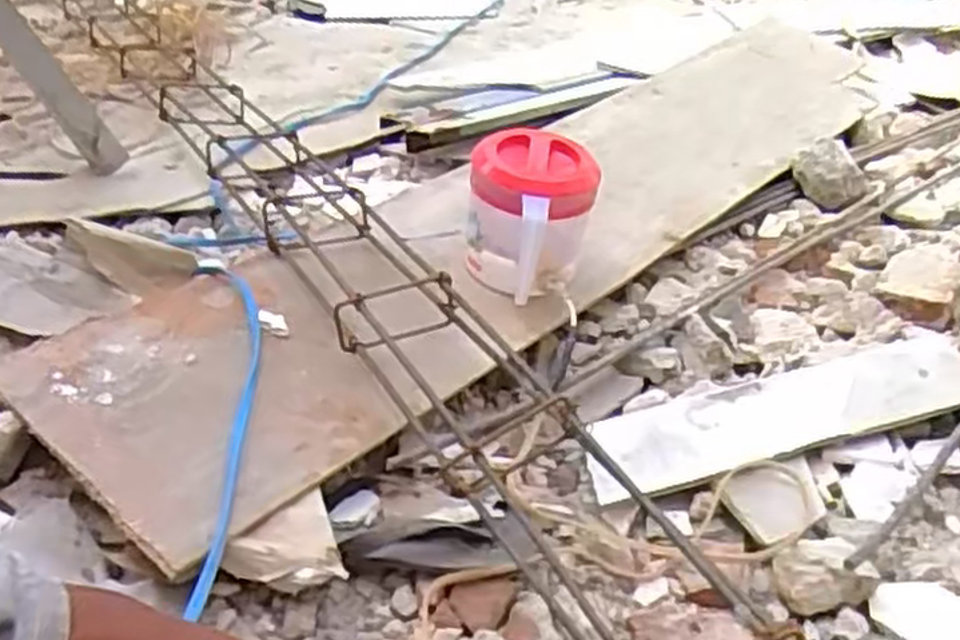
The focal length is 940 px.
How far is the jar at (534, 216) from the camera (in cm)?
104.9
